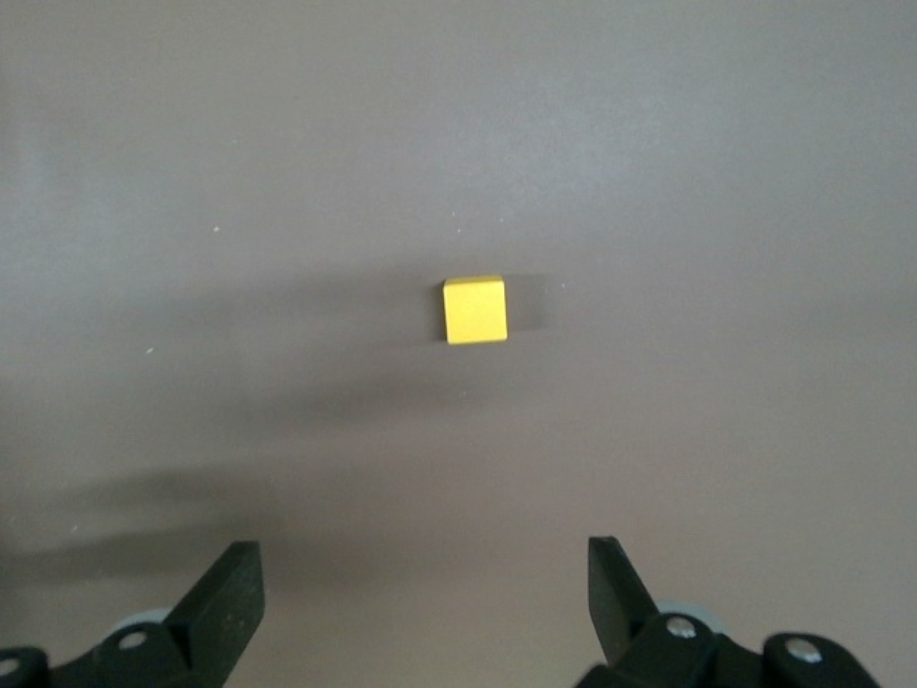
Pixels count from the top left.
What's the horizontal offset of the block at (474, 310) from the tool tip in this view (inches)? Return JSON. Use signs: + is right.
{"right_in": 1.0}

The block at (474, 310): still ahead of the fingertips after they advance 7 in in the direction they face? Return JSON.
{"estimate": true}

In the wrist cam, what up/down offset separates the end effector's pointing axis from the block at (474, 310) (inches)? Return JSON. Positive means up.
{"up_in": 2.1}

